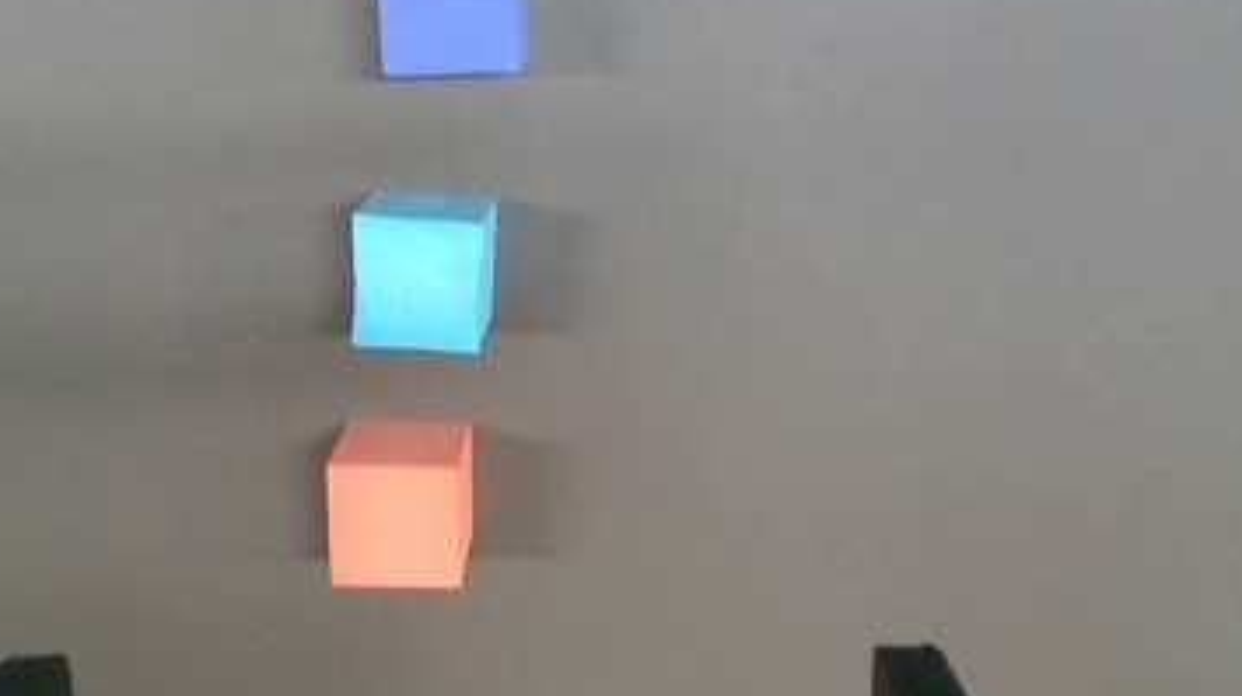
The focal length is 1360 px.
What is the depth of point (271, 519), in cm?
69.1
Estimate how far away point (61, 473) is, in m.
0.693
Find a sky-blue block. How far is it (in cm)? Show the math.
Location: (421, 243)
Opposite edges: (355, 272), (495, 272)
Size in pixels = 495 - 355 = 140 px
Actual size ≈ 6.3 cm
Distance = focal length * actual size / size in pixels = 1360 * 6.3 / 140 = 61.2 cm
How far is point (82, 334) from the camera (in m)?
0.678
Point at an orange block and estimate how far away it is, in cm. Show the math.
Location: (397, 473)
Opposite edges: (398, 424), (398, 585)
Size in pixels = 585 - 424 = 161 px
Actual size ≈ 7.6 cm
Distance = focal length * actual size / size in pixels = 1360 * 7.6 / 161 = 64.2 cm
